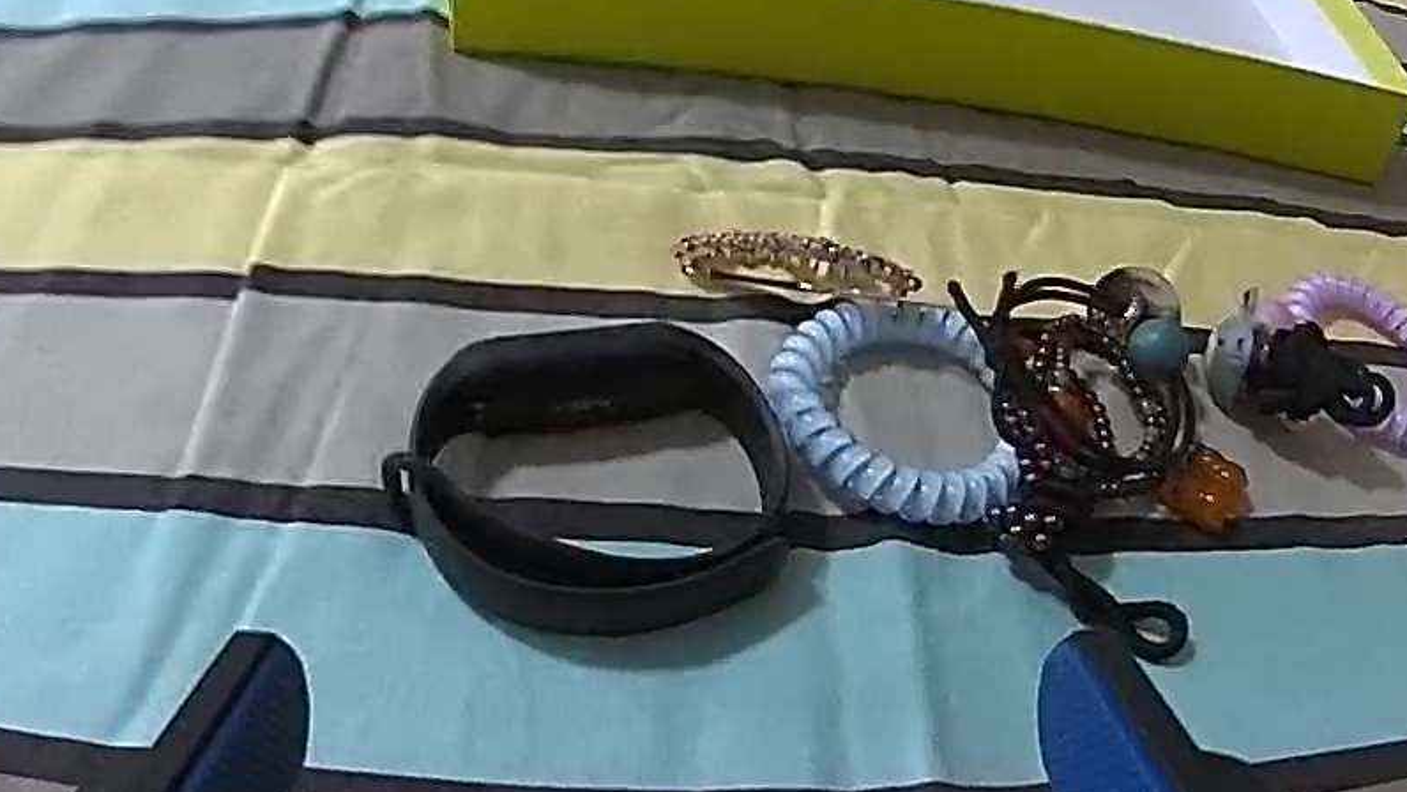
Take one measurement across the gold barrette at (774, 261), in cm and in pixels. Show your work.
Actual size ≈ 5.0 cm
Edges: (674, 253), (917, 274)
Apparent size = sqrt((917 - 674)^2 + (274 - 253)^2) = 244 px
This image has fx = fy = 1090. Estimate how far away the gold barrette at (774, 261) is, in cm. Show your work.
Depth = focal length * actual size / apparent size = 1090 * 5.0 / 244 = 22.3 cm
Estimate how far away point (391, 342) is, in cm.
20.3
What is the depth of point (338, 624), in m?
0.163
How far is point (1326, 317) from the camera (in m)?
0.235
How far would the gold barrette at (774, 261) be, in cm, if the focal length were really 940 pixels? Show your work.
Depth = focal length * actual size / apparent size = 940 * 5.0 / 244 = 19.3 cm
